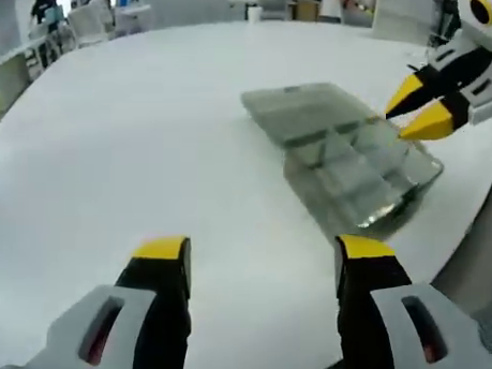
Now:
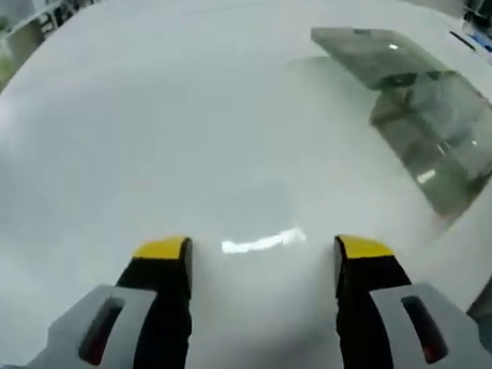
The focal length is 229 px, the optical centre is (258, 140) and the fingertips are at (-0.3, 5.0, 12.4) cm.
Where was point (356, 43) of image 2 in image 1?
[281, 101]
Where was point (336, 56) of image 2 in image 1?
[257, 119]
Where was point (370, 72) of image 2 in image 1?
[289, 128]
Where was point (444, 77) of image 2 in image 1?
[374, 123]
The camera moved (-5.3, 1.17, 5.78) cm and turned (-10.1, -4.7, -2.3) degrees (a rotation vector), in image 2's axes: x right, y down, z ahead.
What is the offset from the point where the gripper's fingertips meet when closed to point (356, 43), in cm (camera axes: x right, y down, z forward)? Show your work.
Same point in image 1: (281, 101)
Lens distortion: too large to triangulate
Depth ≈ 25.1 cm
Right of the camera ≈ 12.3 cm
Down from the camera ≈ -12.2 cm
Offset = (right, down, depth) - fingertips = (12.3, -12.2, 25.1) - (-0.3, 5.0, 12.4) = (12.6, -17.2, 12.7) cm
Between the fingers? no
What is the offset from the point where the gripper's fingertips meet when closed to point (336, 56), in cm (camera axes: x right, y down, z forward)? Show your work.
Same point in image 1: (257, 119)
Lens distortion: too large to triangulate
Depth ≈ 21.1 cm
Right of the camera ≈ 7.8 cm
Down from the camera ≈ -8.5 cm
Offset = (right, down, depth) - fingertips = (7.8, -8.5, 21.1) - (-0.3, 5.0, 12.4) = (8.1, -13.5, 8.7) cm
Between the fingers? no
